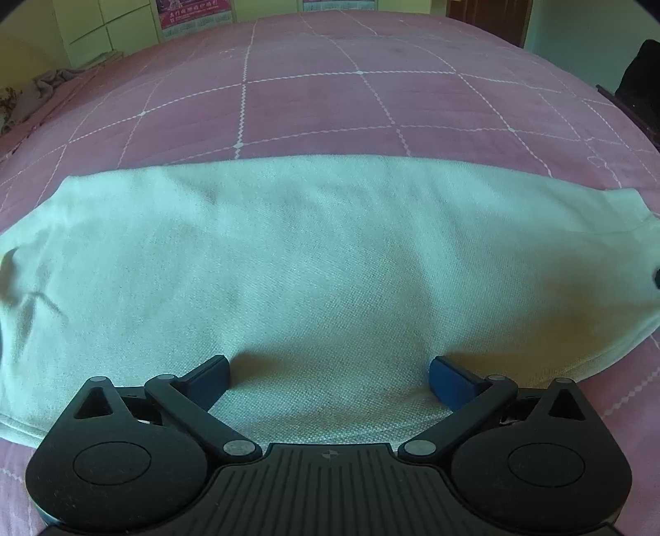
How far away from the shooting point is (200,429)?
0.07 meters

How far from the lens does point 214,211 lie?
7.78 inches

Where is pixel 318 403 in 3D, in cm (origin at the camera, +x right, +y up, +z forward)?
(-0.6, -5.4, 13.6)

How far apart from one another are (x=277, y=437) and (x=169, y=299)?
3.98 inches

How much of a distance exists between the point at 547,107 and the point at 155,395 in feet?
1.78

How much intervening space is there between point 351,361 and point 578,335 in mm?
143

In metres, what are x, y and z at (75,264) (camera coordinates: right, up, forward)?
(-0.203, 0.018, 0.184)

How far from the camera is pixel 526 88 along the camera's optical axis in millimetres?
348

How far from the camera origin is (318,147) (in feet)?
0.82

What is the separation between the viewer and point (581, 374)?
132mm

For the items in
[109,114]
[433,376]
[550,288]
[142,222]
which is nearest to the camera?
[433,376]

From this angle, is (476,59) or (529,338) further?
(476,59)

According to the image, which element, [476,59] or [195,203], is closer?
[195,203]

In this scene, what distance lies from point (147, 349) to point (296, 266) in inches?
3.91

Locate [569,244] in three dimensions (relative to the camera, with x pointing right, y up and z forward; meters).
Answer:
(0.176, 0.032, 0.176)

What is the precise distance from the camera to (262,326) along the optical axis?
157 mm

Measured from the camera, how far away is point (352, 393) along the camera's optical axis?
13.8 cm

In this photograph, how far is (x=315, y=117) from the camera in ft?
0.91

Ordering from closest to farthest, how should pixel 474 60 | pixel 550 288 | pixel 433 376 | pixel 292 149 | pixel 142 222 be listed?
pixel 433 376
pixel 550 288
pixel 142 222
pixel 292 149
pixel 474 60

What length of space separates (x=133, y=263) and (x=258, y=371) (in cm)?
12.0

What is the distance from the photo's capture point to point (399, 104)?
0.953 ft

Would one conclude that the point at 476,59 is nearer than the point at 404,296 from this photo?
No

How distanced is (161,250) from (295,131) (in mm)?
167
